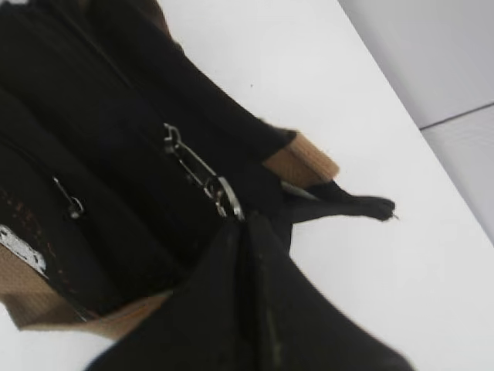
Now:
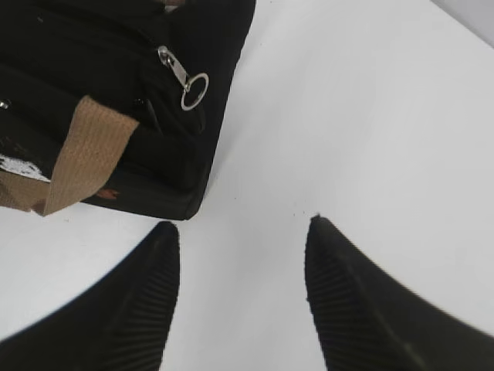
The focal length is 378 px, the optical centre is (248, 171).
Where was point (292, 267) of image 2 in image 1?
out of view
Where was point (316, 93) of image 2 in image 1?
[338, 252]
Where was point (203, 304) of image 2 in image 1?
out of view
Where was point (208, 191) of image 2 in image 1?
hidden
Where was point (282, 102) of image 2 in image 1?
[303, 249]
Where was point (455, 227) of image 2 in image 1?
out of view
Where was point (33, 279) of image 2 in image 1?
out of view
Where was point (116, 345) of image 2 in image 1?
on the gripper
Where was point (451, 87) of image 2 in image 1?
[463, 291]
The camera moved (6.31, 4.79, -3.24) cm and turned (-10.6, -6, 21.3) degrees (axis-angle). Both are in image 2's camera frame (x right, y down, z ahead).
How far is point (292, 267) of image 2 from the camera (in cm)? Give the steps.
In image 1: out of view, so can't triangulate
Depth ~ 36.6 cm
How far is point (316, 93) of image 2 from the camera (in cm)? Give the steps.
In image 1: (338, 252)
Lens distortion: small
Without the rotation = (338, 252) rotated by (10.6, 6, -21.3) degrees = (390, 138)
Shift in x = 390 - 316 = 74 px
Pixels from centre = 390 - 248 = 142 px
Depth = (focal length * move right - pixels from centre * move ahead) / shift = (378 * 6.31 - 142 * (-3.24)) / 74 = (2385.18 - (-460.08)) / 74 = 2845.26 / 74 = 38.4 cm
